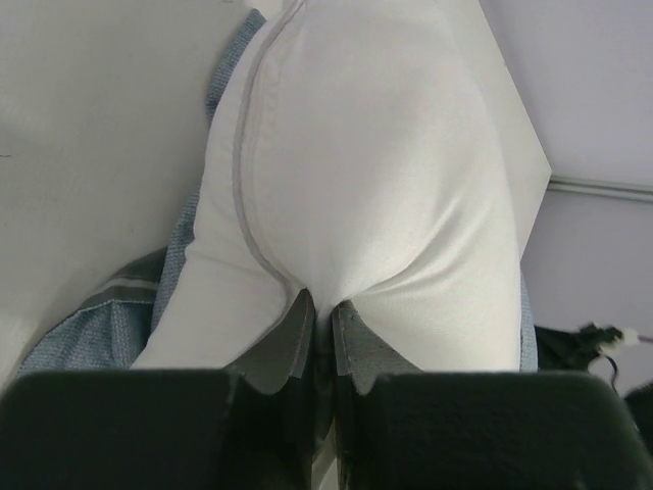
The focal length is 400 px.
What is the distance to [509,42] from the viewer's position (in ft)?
1.97

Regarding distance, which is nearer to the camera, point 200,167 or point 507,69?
point 200,167

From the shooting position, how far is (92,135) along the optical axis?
247 millimetres

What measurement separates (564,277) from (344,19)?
958 millimetres

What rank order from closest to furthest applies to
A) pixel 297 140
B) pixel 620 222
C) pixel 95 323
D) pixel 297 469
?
pixel 297 469 → pixel 297 140 → pixel 95 323 → pixel 620 222

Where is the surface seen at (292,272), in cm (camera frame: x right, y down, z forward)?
(-1.1, 0.6, 13.6)

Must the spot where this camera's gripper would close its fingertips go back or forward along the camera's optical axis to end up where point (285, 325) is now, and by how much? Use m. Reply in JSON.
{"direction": "back", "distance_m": 0.044}

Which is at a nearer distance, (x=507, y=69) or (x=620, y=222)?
(x=507, y=69)

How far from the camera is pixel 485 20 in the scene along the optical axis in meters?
0.55

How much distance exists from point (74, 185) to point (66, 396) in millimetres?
260

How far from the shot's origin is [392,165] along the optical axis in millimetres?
151

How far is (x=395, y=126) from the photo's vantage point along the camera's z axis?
0.16m

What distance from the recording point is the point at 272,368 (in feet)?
0.25

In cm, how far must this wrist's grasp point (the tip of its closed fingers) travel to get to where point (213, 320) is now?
4.4

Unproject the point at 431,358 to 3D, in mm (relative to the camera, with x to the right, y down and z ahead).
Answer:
(42, 42, 158)

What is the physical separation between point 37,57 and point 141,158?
7.6 centimetres

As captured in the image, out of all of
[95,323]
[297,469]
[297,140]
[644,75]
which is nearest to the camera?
[297,469]

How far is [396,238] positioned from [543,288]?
3.112 feet

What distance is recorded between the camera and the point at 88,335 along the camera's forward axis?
0.23 m

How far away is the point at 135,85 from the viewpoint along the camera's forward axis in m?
0.26

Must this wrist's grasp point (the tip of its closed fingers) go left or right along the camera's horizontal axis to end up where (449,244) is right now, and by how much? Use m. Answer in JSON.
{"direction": "right", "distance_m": 0.053}

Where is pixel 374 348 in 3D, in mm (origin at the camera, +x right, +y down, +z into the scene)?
(11, 21, 89)

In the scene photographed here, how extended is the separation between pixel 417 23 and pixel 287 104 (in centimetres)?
8.0

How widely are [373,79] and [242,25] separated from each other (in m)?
0.19

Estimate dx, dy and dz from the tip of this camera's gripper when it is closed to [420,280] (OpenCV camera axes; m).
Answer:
(0.038, -0.007, 0.003)

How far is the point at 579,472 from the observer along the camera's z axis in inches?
1.09

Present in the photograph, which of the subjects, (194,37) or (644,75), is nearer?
(194,37)
